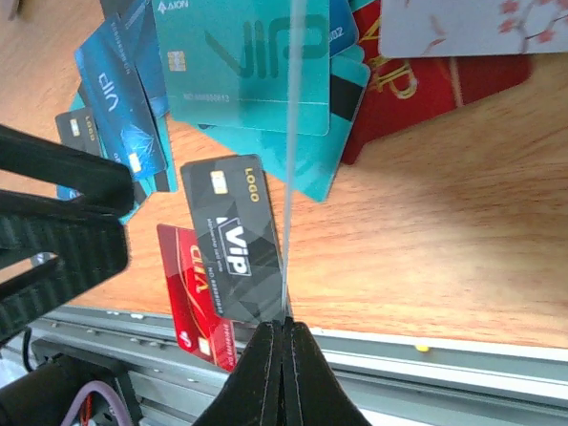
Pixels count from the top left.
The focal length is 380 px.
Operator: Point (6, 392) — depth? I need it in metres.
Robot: 0.309 metres from the camera.
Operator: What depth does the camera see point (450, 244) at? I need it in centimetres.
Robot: It's 12.5 centimetres away.
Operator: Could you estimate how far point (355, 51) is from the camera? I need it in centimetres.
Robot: Point (355, 51) sits about 12.2 centimetres away.
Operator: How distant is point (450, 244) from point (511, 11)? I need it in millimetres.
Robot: Somewhere around 69 millimetres.
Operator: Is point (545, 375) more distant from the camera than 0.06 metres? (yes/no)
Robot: Yes
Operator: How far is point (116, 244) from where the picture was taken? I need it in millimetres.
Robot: 91 millimetres.
